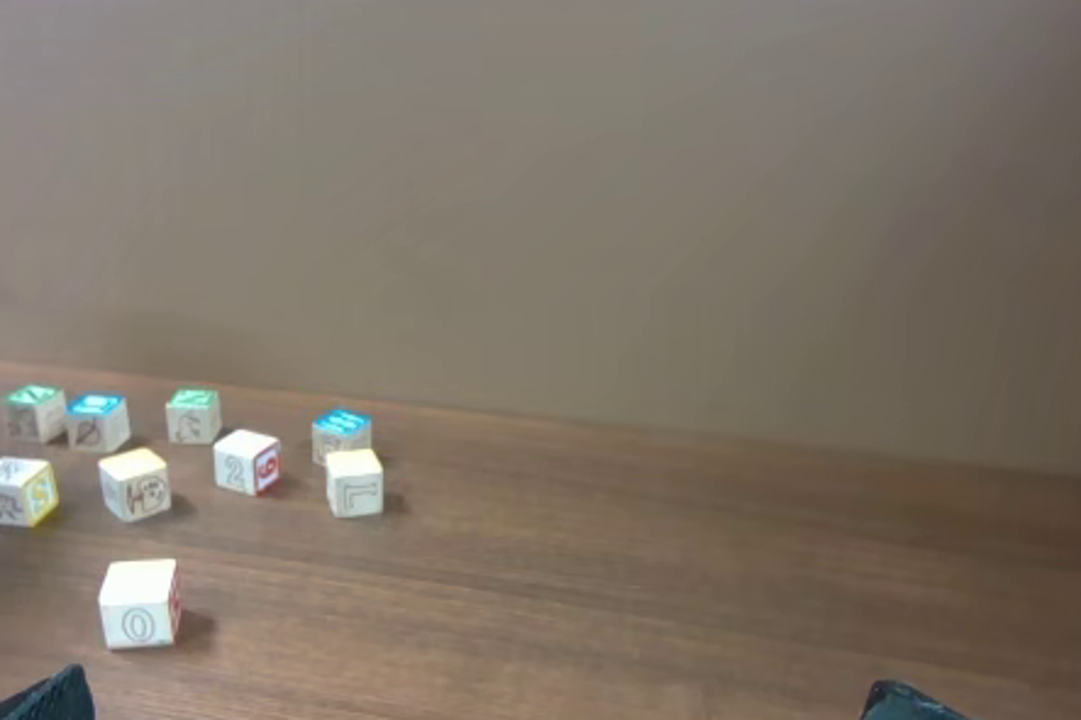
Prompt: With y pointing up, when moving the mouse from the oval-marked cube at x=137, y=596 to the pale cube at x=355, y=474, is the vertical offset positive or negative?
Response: Positive

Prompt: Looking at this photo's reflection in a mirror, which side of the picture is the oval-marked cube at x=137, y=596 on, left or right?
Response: Right

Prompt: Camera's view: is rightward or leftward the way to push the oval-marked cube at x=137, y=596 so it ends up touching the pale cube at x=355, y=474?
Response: Rightward

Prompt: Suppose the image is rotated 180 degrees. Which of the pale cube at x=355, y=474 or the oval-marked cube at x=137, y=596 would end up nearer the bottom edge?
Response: The pale cube

